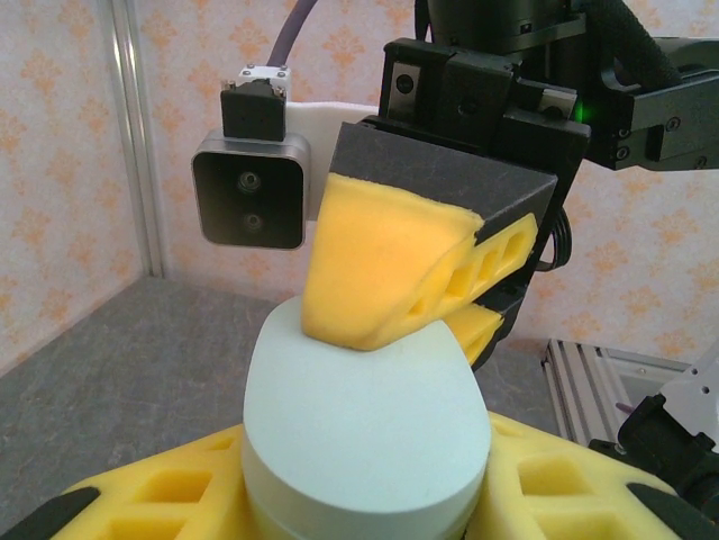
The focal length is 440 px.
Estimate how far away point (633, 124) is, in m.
0.185
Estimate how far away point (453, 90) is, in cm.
12.6
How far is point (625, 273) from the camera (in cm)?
66.1
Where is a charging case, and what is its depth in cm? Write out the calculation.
Position in the image: (365, 444)
Edges: (244, 419), (488, 419)
Apparent size = 488 - 244 = 244 px
Real size ≈ 3.7 cm
Distance from the camera = focal length · real size / apparent size = 440 · 3.7 / 244 = 6.7 cm
